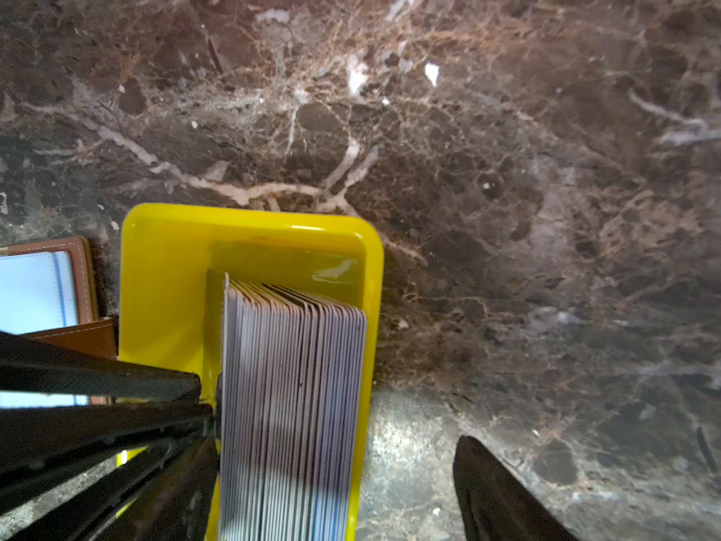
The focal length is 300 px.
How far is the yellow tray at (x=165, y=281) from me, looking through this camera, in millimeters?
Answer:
116
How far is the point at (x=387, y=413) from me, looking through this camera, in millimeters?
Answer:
136
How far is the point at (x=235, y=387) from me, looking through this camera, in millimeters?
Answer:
97
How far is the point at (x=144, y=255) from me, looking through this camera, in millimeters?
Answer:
107
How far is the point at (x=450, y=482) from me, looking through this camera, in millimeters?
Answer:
134
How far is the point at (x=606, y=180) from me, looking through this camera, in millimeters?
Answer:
123
